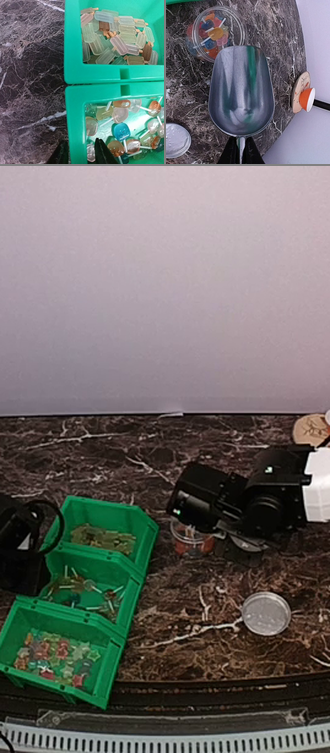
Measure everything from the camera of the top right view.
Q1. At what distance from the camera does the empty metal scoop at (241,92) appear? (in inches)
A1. 3.8 in

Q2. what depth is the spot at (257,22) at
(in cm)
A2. 26.4 cm

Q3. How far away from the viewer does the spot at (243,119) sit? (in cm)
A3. 8.9 cm

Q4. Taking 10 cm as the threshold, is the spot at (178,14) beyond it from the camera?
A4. Yes

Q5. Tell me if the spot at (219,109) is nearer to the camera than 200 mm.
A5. Yes

